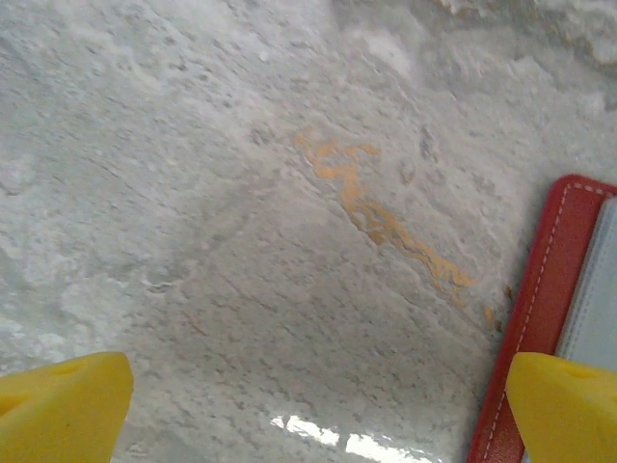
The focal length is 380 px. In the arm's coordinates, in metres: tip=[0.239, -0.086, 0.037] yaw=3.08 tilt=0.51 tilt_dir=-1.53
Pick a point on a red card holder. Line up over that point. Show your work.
Red card holder: at (576, 197)
Going straight down, the gripper lands at: (323, 348)
Offset right in the picture ~ 0.076 m
Offset up in the picture ~ 0.046 m
Picture right, in the arm's axes = (cos(yaw), sin(yaw)) = (cos(3.08), sin(3.08)) = (-0.998, 0.062)
Picture up, in the arm's axes = (-sin(yaw), cos(yaw)) = (-0.062, -0.998)
Move = offset right * picture right + offset up * picture up = 0.076 * (-0.998, 0.062) + 0.046 * (-0.062, -0.998) = (-0.079, -0.041) m
Goal = tip + move = (0.239, -0.086) + (-0.079, -0.041) = (0.160, -0.127) m
Length of the move = sqrt((-0.079)**2 + (-0.041)**2) = 0.089 m
Lined up to begin with (within 0.02 m)? 0.089 >= 0.02, so no
